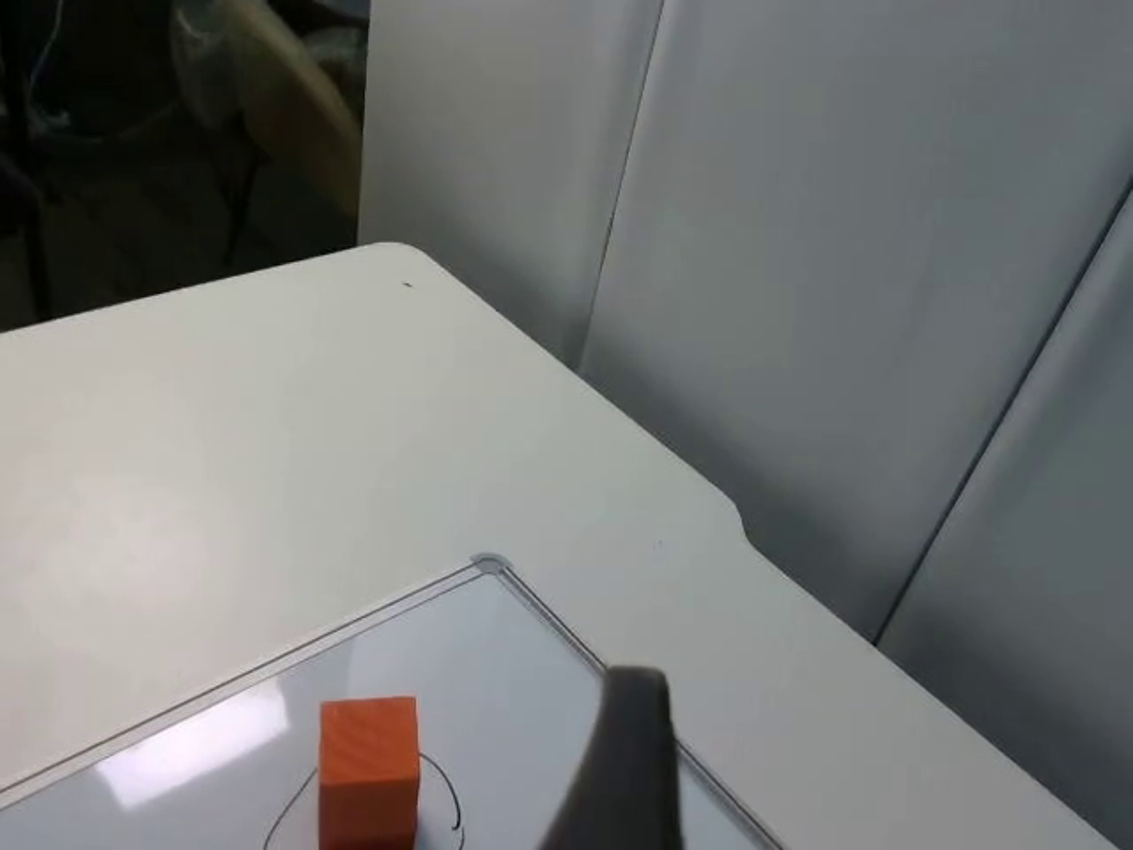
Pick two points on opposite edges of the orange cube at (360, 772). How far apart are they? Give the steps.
Actual size ≈ 4.8 cm
Opposite edges: (319, 772), (418, 772)
Size in the image = 418 - 319 = 99 px
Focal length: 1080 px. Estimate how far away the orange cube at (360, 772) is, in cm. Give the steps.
Depth = focal length · actual size / size in the image = 1080 · 4.8 / 99 = 52.4 cm
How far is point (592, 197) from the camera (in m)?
1.016
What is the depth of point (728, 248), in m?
0.909
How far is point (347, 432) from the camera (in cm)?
89.7
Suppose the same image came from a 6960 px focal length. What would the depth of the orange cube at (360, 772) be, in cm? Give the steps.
Depth = focal length · actual size / size in the image = 6960 · 4.8 / 99 = 337.5 cm
